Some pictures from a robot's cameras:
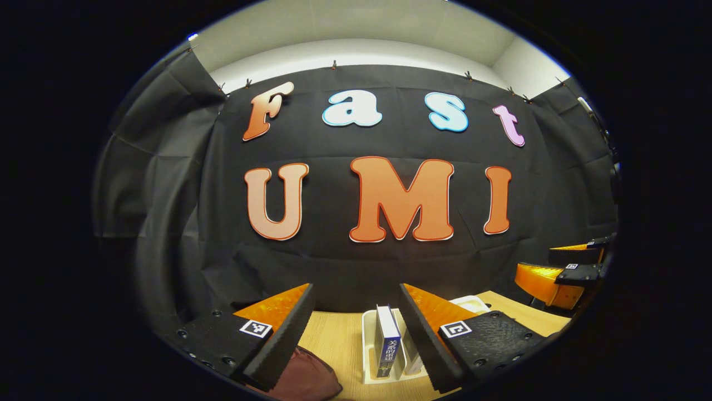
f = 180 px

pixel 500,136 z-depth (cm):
51.3
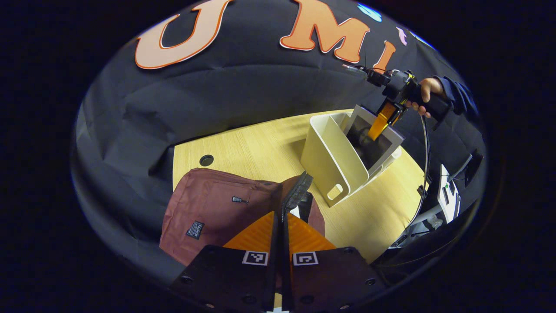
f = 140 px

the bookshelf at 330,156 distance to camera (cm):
33.3
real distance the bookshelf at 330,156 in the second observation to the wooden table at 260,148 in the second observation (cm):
28.3
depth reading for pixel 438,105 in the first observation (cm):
53.2
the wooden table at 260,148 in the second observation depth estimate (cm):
53.1
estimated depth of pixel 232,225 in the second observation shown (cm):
27.2
